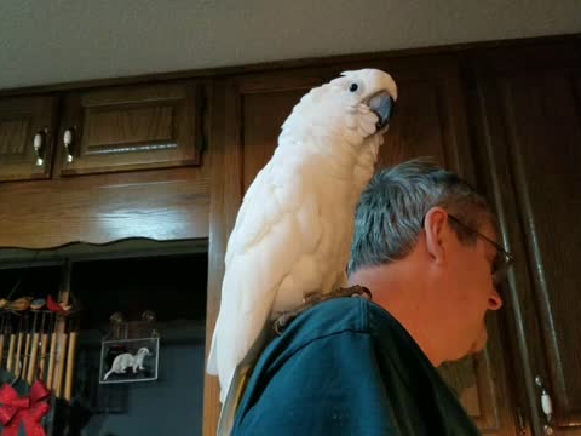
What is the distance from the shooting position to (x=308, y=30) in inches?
59.3

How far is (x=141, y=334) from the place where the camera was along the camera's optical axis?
170 cm

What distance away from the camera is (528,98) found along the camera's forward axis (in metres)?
1.51

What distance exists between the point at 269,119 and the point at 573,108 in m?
0.81

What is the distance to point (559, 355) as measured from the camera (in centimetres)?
128

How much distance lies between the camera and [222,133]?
1.58m

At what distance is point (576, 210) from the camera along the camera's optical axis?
1.40 metres

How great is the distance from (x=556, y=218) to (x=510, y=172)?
6.4 inches

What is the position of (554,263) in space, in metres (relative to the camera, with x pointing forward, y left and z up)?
(1.36, -0.64, -0.11)

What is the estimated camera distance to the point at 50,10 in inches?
56.6

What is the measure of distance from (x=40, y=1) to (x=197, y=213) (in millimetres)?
626

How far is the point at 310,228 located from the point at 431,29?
34.6 inches

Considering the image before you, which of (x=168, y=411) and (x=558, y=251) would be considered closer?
(x=558, y=251)

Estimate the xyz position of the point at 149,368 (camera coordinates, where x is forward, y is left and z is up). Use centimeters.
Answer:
(167, 40, -43)

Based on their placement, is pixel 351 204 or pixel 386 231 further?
pixel 351 204

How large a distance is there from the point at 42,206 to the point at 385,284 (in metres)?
1.15

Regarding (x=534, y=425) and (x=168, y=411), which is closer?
(x=534, y=425)

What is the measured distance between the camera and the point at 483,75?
5.10 ft

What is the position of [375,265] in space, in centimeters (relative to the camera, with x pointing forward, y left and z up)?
(81, -12, -7)

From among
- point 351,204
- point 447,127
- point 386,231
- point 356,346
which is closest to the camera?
point 356,346

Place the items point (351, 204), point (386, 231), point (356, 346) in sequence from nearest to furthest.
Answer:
point (356, 346), point (386, 231), point (351, 204)

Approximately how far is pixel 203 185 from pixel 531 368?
0.92m

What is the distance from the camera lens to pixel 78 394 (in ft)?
5.48
